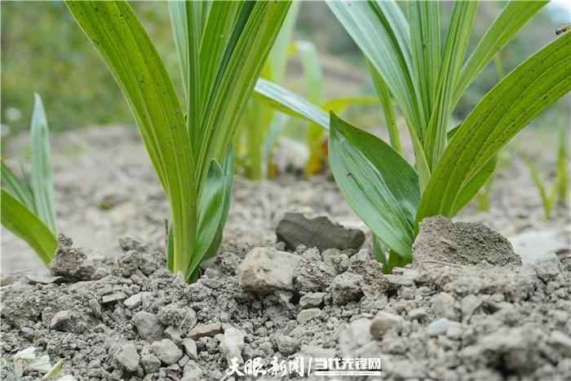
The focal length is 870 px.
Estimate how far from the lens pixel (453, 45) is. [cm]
62 cm.
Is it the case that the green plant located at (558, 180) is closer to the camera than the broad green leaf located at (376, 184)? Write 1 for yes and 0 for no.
0
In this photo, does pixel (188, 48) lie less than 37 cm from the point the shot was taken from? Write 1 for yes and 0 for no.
0
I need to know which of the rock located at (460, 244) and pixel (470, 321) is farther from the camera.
The rock located at (460, 244).
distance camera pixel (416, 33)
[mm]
641 mm.
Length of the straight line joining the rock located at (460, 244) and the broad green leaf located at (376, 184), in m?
0.08 m.
